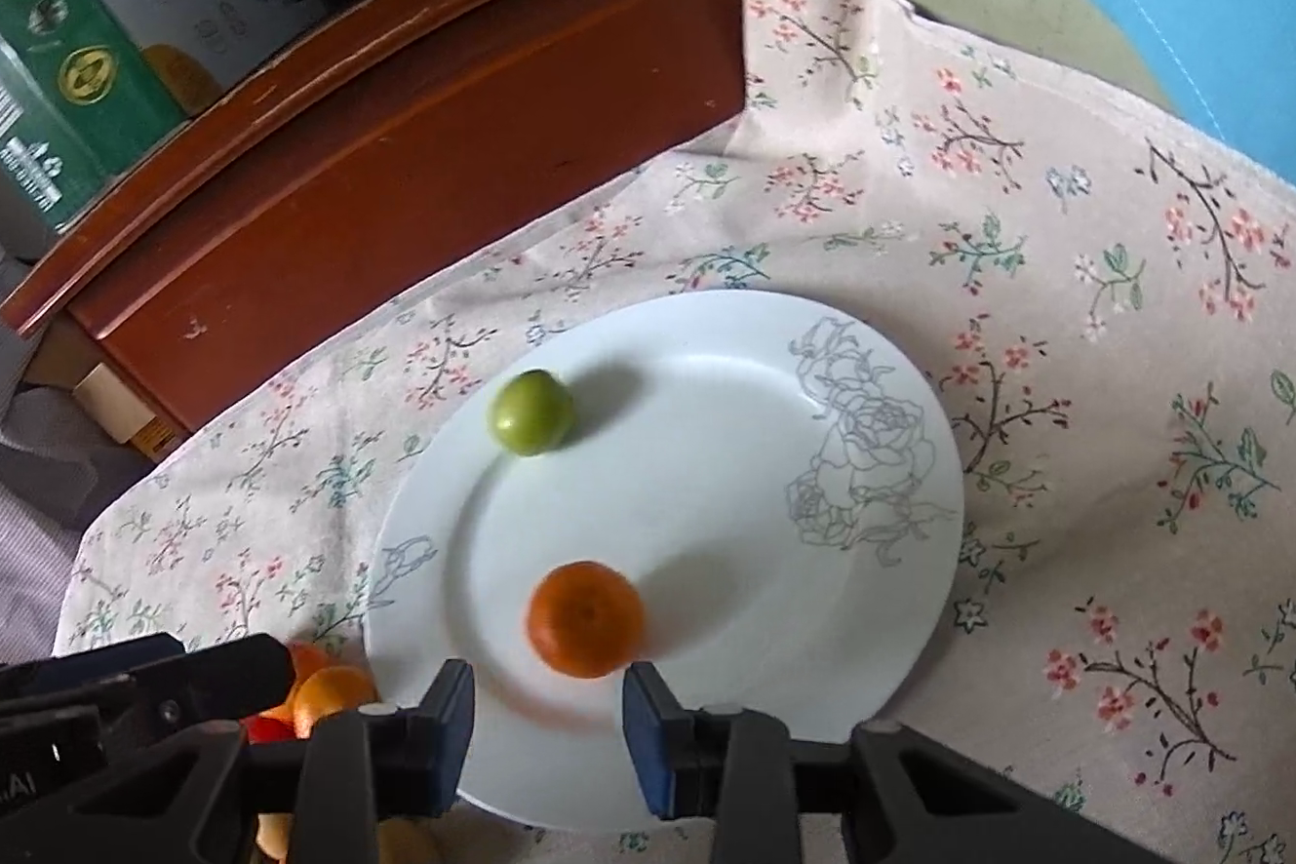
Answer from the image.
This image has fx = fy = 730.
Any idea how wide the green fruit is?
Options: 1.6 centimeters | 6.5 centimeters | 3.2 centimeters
3.2 centimeters
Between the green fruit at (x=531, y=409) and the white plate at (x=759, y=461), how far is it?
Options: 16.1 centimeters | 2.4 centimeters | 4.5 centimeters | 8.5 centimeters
8.5 centimeters
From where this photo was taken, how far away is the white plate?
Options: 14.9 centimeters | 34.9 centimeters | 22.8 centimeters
22.8 centimeters
